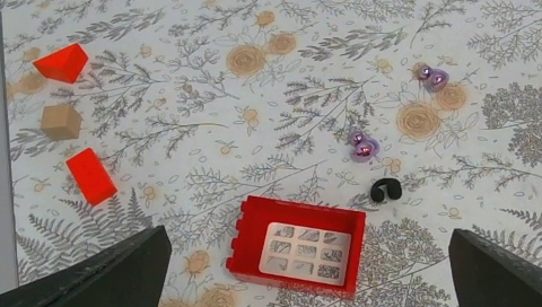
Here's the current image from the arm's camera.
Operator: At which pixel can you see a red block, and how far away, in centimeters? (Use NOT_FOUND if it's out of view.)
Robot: [92, 175], 45 cm
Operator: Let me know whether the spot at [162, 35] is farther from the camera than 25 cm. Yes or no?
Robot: Yes
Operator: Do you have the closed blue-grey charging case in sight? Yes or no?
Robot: No
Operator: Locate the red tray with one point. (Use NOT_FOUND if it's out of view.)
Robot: [252, 243]
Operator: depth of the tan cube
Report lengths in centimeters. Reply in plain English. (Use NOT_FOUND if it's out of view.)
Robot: Maybe 47 cm.
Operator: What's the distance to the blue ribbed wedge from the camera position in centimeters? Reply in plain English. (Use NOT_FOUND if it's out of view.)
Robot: NOT_FOUND
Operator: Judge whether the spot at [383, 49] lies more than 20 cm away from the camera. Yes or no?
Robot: Yes
